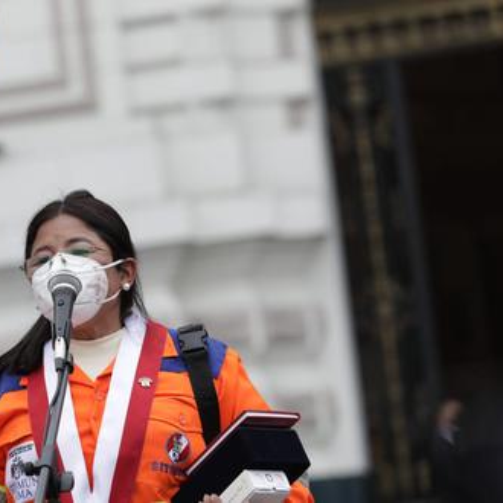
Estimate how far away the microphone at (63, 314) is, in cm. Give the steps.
Edge pixels: (62, 271), (69, 363)
True span parallel to the image plane ~ 18.0 cm
Span in pixels = sqrt((69 - 62)**2 + (363 - 271)**2) = 92 px
Focal length ~ 4360 px
Distance = focal length * true span / span in pixels = 4360 * 18.0 / 92 = 853.0 cm
